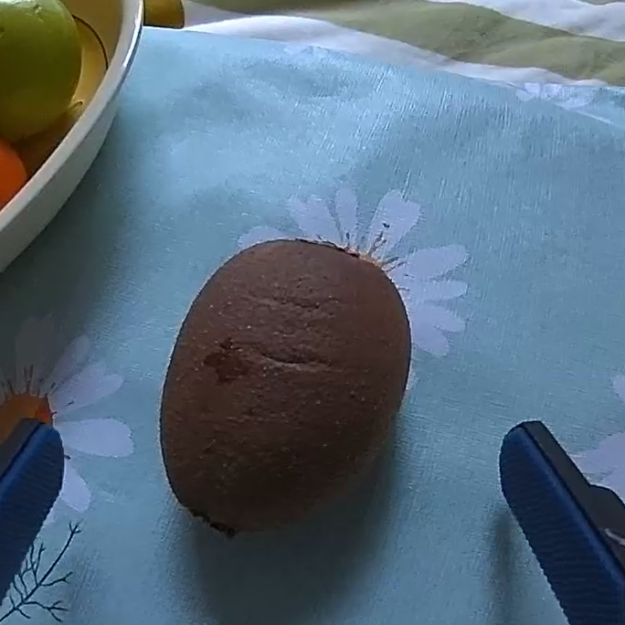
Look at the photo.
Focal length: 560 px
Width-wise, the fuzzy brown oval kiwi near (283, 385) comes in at 47 millimeters.
